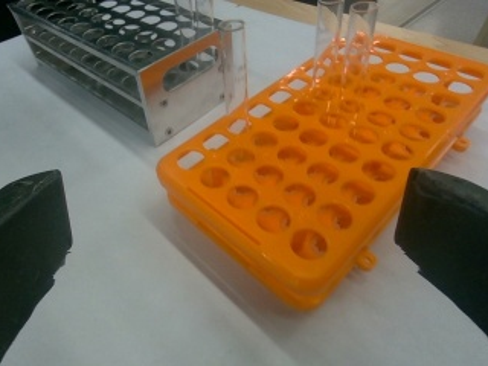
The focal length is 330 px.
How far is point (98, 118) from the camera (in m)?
0.332
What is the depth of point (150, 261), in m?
0.219
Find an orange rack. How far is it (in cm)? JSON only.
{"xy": [284, 179], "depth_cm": 19.2}
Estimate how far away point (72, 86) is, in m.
0.377
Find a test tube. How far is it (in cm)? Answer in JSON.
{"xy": [362, 19], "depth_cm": 18.7}
